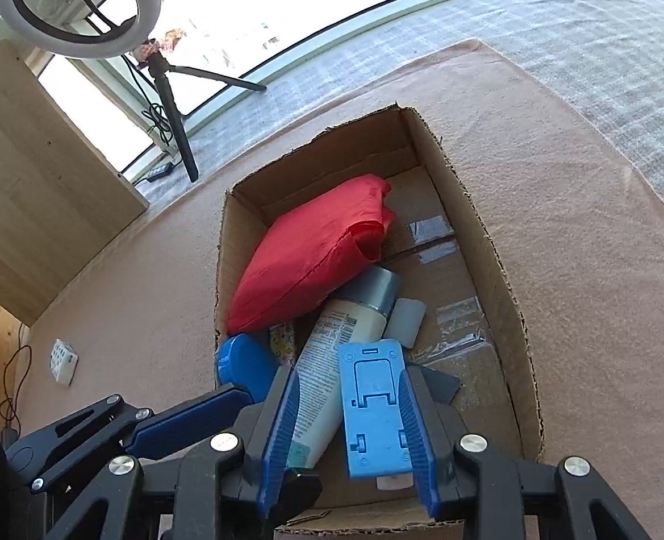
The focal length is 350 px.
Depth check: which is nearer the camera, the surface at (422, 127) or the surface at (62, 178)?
The surface at (422, 127) is in front.
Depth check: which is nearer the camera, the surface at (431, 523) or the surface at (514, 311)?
The surface at (431, 523) is in front.
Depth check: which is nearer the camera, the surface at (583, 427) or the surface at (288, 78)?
The surface at (583, 427) is in front.
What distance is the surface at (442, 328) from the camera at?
I'd say 0.208 metres.
